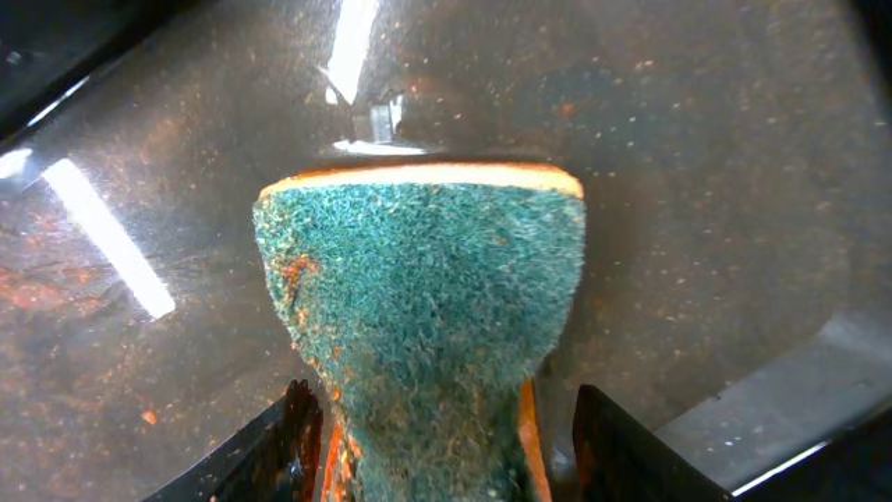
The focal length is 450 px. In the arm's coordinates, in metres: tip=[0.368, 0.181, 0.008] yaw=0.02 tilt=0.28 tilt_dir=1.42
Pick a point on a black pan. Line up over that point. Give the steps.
Black pan: at (725, 166)
Going straight down, the gripper lands at: (442, 412)
Gap right in the picture ≈ 0.067 m
Gap up in the picture ≈ 0.052 m
Picture right, in the arm's axes = (cos(yaw), sin(yaw)) = (cos(0.02), sin(0.02)) = (1.000, 0.020)
Picture up, in the arm's axes = (-sin(yaw), cos(yaw)) = (-0.020, 1.000)
Move = gap right × picture right + gap up × picture up = 0.067 × (1.000, 0.020) + 0.052 × (-0.020, 1.000) = (0.066, 0.053) m
Goal = tip + move = (0.368, 0.181) + (0.066, 0.053) = (0.434, 0.234) m
Length of the move = √(0.066² + 0.053²) = 0.085 m
Already lined up (within 0.02 m)? 0.085 ≥ 0.02, so no
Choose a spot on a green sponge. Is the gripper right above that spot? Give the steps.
Green sponge: at (417, 307)
Going straight down, the gripper lands at: (442, 412)
Gap right in the picture ≈ -0.005 m
Gap up in the picture ≈ 0.027 m
Picture right, in the arm's axes = (cos(yaw), sin(yaw)) = (cos(0.02), sin(0.02)) = (1.000, 0.020)
Picture up, in the arm's axes = (-sin(yaw), cos(yaw)) = (-0.020, 1.000)
Move = gap right × picture right + gap up × picture up = -0.005 × (1.000, 0.020) + 0.027 × (-0.020, 1.000) = (-0.006, 0.027) m
Goal = tip + move = (0.368, 0.181) + (-0.006, 0.027) = (0.362, 0.208) m
Length of the move = √((-0.006)² + 0.027²) = 0.028 m
Lined up (within 0.02 m)? 0.028 ≥ 0.02, so no
